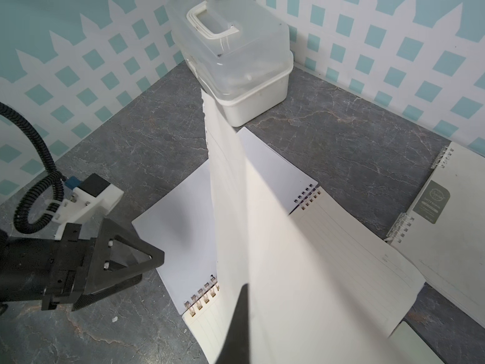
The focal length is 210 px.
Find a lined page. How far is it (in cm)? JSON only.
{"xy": [383, 282], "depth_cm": 28.7}
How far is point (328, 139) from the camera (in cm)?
39.8
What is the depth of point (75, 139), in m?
0.49
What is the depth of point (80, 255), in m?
0.21
